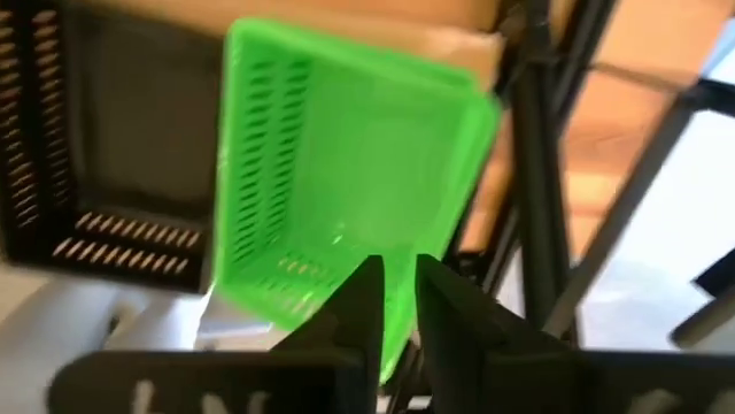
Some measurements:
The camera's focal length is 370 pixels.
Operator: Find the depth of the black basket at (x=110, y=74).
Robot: ~229 mm
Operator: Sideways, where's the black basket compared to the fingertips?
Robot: 173 mm left
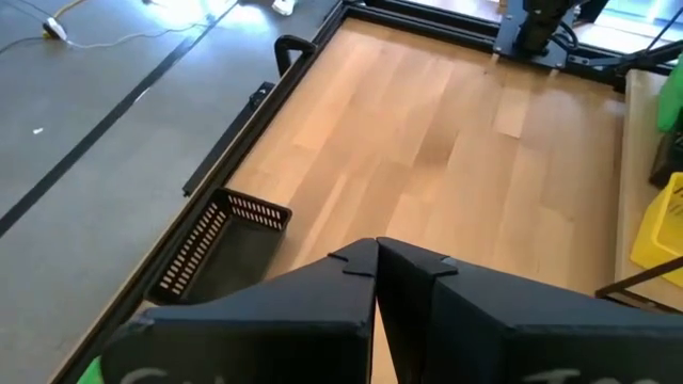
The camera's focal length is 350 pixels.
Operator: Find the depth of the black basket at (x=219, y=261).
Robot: ~456 mm
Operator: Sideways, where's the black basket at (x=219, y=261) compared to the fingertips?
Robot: 177 mm left
